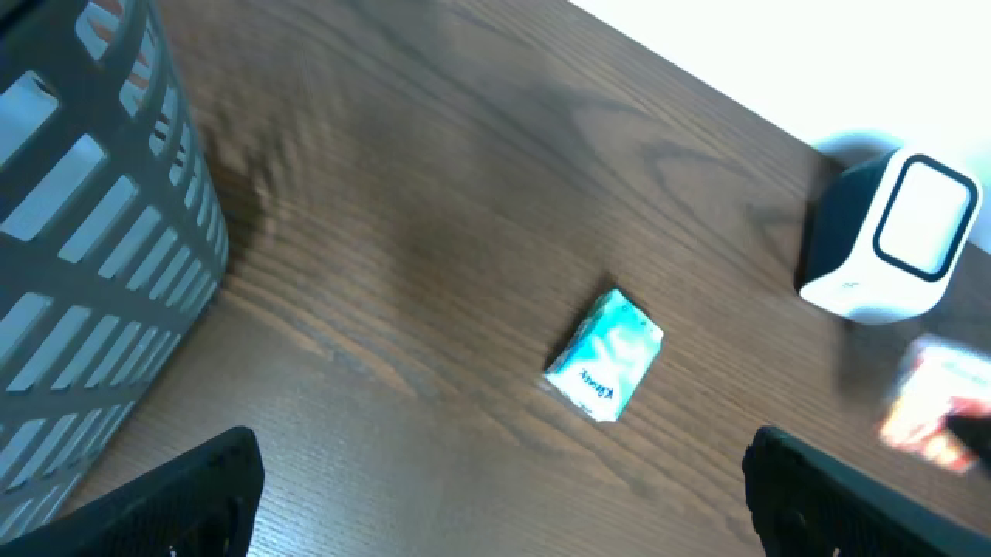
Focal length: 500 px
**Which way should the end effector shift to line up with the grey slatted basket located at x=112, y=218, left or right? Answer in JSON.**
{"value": "left"}

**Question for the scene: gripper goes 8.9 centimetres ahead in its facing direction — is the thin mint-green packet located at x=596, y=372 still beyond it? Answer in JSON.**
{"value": true}

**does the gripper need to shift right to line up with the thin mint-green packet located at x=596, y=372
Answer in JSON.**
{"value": true}

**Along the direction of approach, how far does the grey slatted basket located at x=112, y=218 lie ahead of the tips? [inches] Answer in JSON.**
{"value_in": 4.1}

